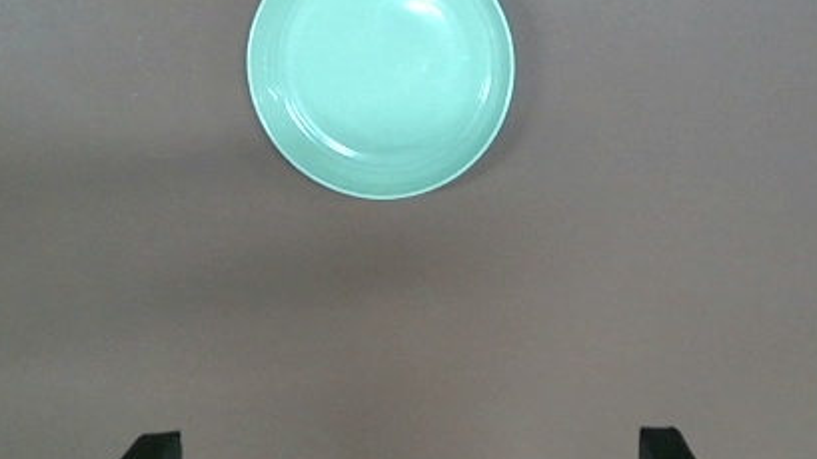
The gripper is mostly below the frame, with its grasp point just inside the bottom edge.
### up or down, gripper frame, gripper line to the green plate near [380, 68], how far
Give it in centimeters. Answer in JSON. Use signs: + is down.
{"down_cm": -8}

### Looking at the image, is the green plate near [380, 68] situated on the gripper's left or right? Answer in JSON.
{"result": "left"}

### Tell me the distance between the camera and the green plate near [380, 68]. Give it in centimeters. Answer in JSON.
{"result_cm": 59}

